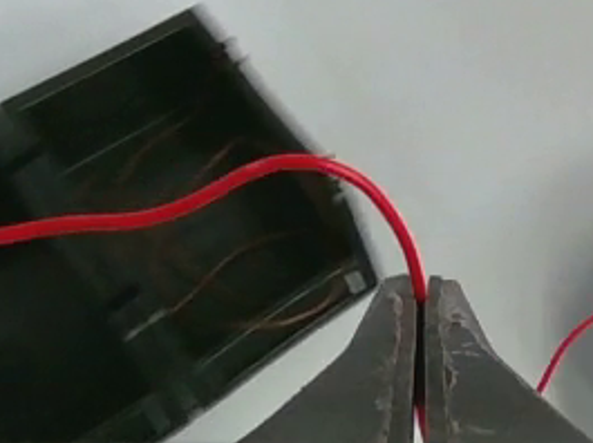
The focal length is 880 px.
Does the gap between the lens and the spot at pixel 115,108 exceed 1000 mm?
No
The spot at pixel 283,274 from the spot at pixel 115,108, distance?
133 mm
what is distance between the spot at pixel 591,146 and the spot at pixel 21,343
365 mm
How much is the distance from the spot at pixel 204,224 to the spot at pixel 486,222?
170 mm
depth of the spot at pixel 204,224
524 mm
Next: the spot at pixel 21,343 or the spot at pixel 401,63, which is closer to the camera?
The spot at pixel 21,343
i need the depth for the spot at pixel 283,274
514 mm
